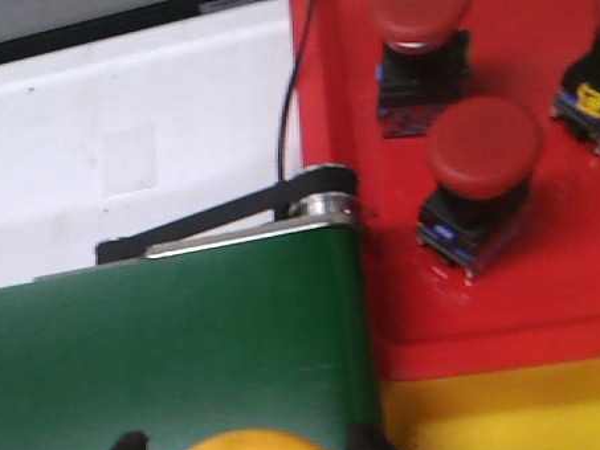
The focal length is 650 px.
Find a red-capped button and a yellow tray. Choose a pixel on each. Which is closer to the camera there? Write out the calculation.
Red-capped button: pixel (486, 142), depth ≈ 21.9 cm
Yellow tray: pixel (494, 437), depth ≈ 25.7 cm
Comparison: 21.9 < 25.7
Closer to the camera: red-capped button
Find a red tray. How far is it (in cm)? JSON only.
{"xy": [578, 290], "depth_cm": 26.9}
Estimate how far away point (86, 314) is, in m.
0.24
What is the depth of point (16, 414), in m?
0.24
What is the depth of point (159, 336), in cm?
23.5
